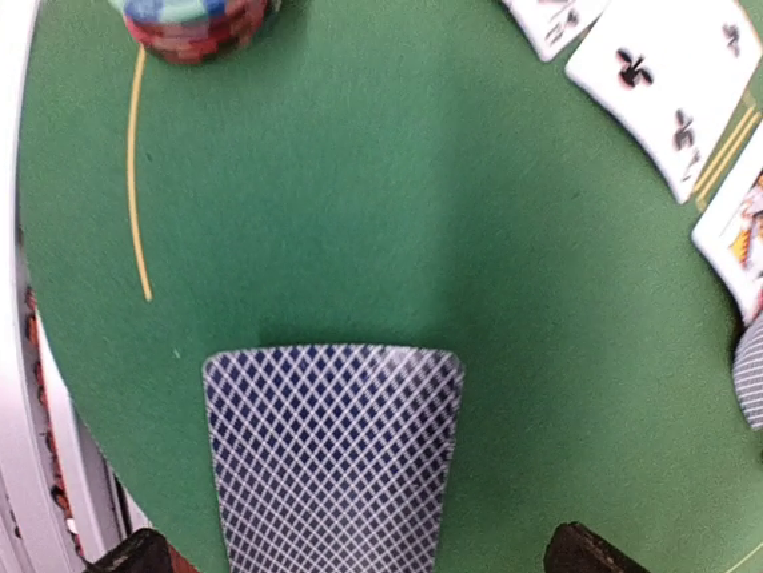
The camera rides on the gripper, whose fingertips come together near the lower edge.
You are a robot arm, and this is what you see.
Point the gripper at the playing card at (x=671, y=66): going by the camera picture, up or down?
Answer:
up
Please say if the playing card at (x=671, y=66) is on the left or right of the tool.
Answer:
right
